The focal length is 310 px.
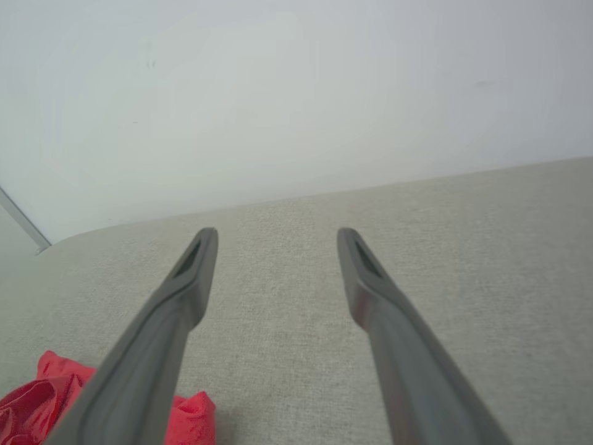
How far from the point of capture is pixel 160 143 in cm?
64.2

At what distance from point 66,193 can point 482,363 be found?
39.33 inches

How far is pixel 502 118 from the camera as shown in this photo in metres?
0.496

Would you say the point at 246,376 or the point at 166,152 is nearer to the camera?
the point at 246,376

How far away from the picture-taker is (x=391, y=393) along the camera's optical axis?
6.7 centimetres

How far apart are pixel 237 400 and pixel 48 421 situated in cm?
15.1

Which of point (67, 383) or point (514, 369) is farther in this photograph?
point (67, 383)

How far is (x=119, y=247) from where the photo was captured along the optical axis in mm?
498

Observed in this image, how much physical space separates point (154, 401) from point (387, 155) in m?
0.566

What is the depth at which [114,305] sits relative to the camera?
36.1 cm

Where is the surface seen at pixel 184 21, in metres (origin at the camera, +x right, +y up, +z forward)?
(-0.192, 0.345, 0.496)

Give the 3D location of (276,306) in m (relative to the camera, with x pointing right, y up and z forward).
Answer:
(-0.020, -0.080, 0.292)

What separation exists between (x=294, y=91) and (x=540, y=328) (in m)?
0.469

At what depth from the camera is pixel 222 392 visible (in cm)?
23.5

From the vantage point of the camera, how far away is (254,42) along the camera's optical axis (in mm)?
496

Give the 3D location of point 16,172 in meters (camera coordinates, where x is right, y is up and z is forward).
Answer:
(-0.815, 0.147, 0.802)

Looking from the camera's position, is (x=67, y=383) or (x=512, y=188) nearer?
(x=67, y=383)

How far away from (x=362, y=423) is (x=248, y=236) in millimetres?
263

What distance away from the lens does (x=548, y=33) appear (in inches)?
16.68

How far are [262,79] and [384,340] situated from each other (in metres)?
0.541

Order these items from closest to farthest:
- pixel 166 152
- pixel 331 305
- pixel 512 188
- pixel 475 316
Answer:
pixel 475 316 → pixel 331 305 → pixel 512 188 → pixel 166 152

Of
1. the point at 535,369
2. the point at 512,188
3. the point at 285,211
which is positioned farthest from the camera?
the point at 285,211

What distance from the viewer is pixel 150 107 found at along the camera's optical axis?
1.958ft
